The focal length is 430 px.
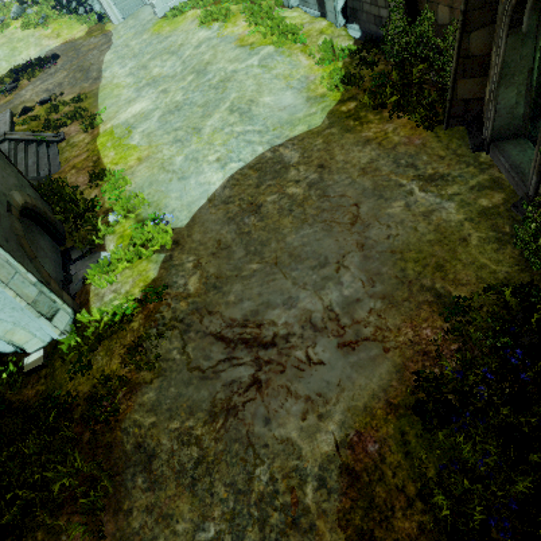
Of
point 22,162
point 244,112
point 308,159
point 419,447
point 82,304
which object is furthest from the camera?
point 22,162

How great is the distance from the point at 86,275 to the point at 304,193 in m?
5.70

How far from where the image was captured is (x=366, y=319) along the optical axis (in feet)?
26.9

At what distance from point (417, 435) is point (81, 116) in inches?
678

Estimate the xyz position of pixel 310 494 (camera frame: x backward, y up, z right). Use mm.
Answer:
(-6827, -3206, 543)

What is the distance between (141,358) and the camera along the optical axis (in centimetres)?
866

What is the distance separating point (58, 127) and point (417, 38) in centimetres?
1423

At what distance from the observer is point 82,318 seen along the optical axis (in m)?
9.60

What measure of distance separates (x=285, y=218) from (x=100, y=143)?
8.52 m

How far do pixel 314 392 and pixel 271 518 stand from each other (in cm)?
192

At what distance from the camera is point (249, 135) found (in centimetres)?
1245

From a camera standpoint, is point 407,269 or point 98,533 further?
point 407,269

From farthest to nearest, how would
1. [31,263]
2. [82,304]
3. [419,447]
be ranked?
[82,304] > [31,263] > [419,447]

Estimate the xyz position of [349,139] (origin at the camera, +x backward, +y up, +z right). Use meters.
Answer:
(-11.38, 3.55, 2.09)

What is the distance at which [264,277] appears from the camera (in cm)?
943

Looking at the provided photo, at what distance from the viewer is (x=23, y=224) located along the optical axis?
34.2 ft

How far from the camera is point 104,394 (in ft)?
27.4

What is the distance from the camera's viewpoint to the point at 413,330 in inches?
308

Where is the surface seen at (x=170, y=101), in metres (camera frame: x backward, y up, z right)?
(-15.00, 6.25, -3.71)

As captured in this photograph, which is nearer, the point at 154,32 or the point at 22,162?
the point at 22,162

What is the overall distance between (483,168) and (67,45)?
87.0 ft

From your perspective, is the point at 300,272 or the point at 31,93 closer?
the point at 300,272

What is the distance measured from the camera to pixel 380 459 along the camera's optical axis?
6837 mm
